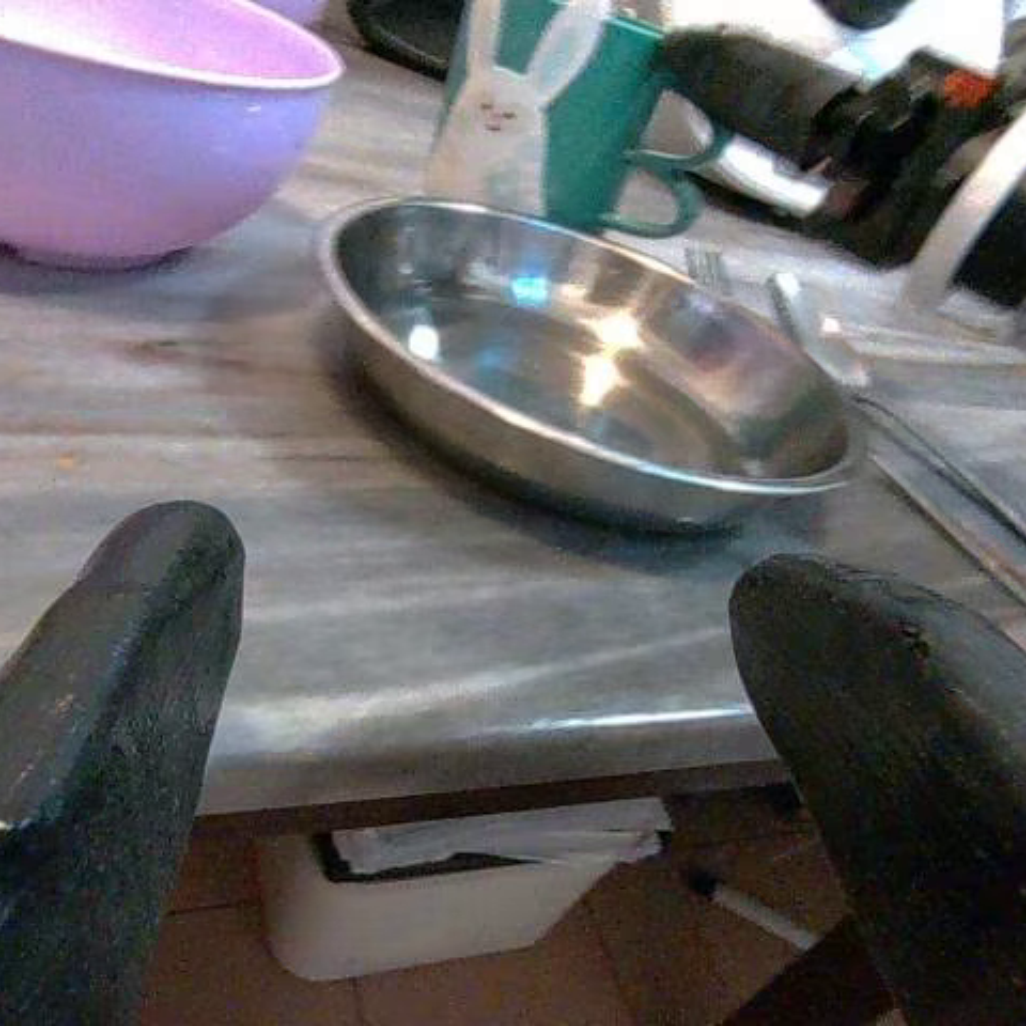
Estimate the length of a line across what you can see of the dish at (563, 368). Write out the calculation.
Physical span ≈ 13.7 cm
Opposite edges: (333, 292), (850, 464)
Apparent span = √((850 - 333)² + (464 - 292)²) = 545 px
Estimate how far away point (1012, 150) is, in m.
0.223
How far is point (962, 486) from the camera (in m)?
0.288
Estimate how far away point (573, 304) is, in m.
0.279
